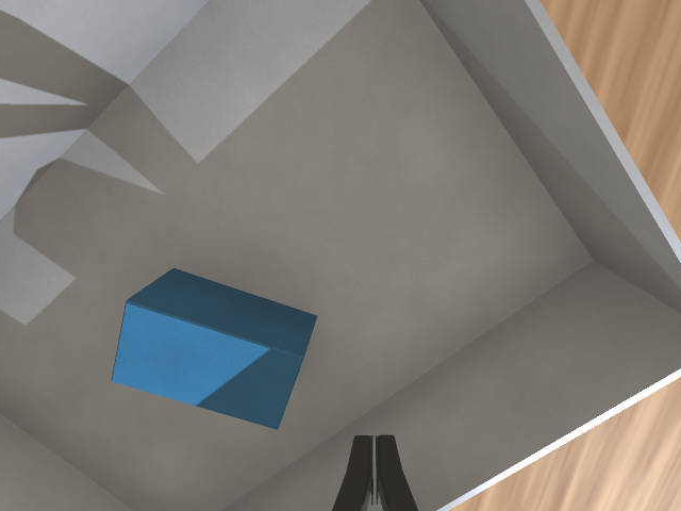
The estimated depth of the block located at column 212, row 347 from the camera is 16.1 cm.
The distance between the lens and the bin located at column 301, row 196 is 17.6 cm.
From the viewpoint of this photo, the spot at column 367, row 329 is 19.4 cm away.
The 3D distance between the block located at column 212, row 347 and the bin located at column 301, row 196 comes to 7.4 cm.
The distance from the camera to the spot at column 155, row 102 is 17.0 cm.
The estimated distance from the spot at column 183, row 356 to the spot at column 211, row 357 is 1.1 cm.
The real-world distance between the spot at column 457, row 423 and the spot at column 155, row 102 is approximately 18.4 cm.
